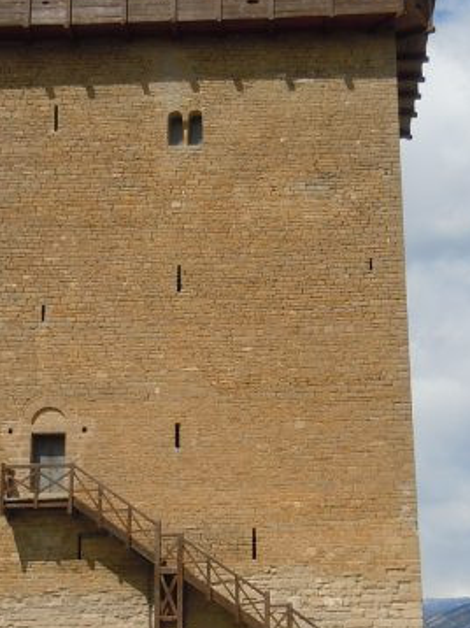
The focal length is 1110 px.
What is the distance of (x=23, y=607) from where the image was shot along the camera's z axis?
735 inches

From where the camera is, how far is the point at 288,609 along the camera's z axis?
1816 centimetres

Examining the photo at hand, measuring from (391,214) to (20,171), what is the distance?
6.94 meters

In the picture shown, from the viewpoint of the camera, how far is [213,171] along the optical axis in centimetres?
2066

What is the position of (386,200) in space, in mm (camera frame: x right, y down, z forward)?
(2773, -2067, 20373)

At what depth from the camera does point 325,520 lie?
18.8 metres

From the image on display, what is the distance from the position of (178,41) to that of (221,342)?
6030 mm

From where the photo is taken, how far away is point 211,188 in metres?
20.6

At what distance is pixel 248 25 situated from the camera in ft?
69.1

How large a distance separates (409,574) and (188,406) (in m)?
4.72

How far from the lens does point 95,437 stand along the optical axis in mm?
19341

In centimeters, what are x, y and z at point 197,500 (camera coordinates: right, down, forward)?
(-64, 318, 1893)

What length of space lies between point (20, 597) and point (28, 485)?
6.16ft

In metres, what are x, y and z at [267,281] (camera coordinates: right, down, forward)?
(0.58, -0.58, 20.00)

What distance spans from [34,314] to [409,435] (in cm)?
699

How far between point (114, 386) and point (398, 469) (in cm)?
514

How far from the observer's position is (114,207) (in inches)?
809

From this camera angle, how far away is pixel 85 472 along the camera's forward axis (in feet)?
62.8
